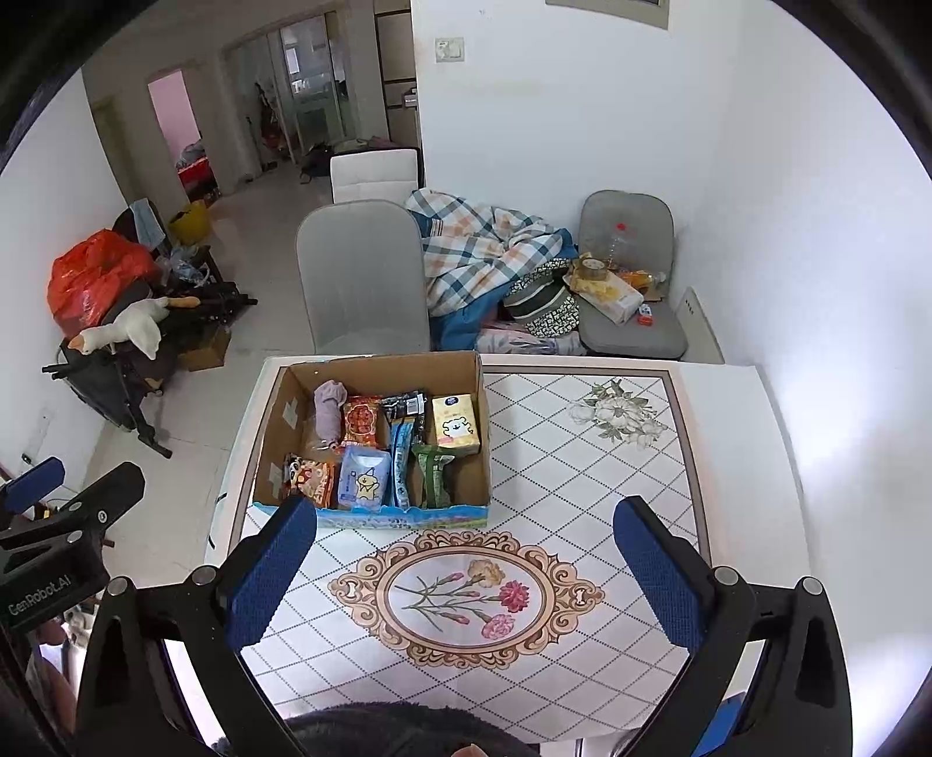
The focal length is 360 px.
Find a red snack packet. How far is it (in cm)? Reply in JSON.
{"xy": [360, 421], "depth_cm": 57.4}
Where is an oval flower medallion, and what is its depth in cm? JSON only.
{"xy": [466, 593], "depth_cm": 45.1}
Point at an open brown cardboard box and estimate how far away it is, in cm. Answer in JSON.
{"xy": [280, 418], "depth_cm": 52.5}
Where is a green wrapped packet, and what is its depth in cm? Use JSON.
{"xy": [432, 473], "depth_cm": 48.2}
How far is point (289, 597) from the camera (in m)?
0.441
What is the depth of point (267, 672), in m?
0.365
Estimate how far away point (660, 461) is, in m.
0.547
